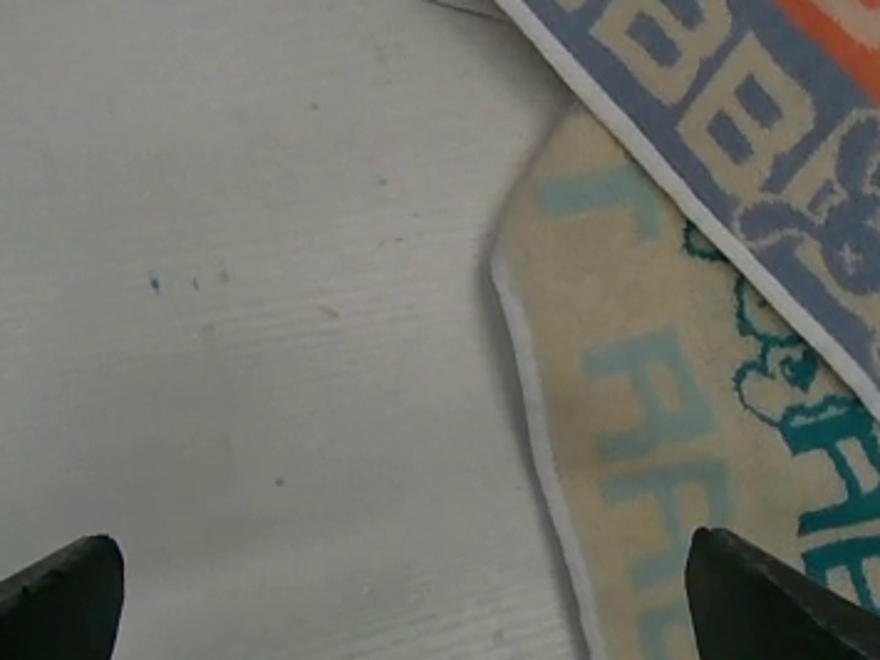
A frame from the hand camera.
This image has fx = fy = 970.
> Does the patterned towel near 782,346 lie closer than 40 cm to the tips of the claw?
Yep
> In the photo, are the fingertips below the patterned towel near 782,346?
Yep
